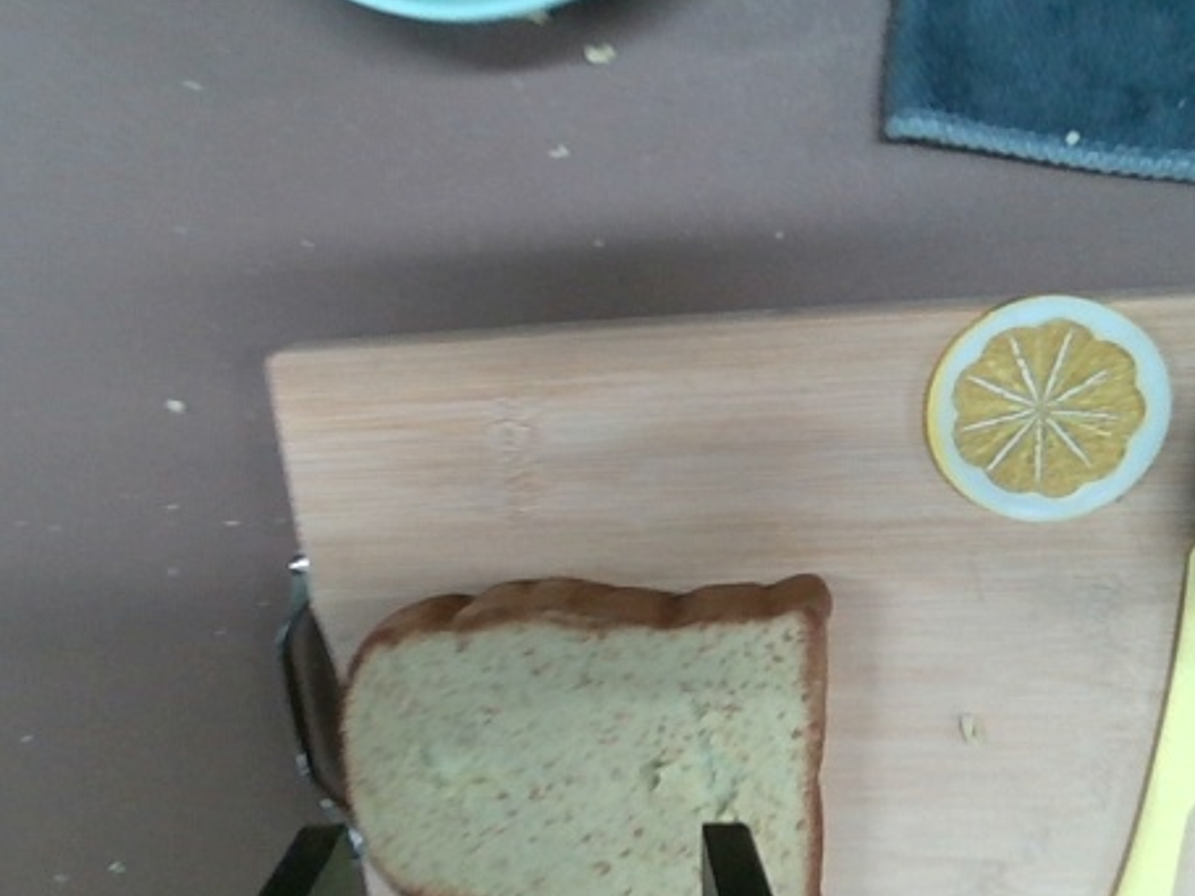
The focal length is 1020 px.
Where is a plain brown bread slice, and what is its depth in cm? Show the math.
Location: (549, 732)
Edges: (345, 761), (819, 751)
Span in the image = √((819 - 345)² + (761 - 751)²) = 474 px
Physical span ≈ 14.0 cm
Depth = focal length × physical span / span in the image = 1020 × 14.0 / 474 = 30.1 cm
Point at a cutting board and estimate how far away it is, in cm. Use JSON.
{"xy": [659, 454], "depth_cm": 27.8}
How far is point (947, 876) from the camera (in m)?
0.308
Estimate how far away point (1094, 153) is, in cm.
24.3
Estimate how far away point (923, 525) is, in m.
0.272
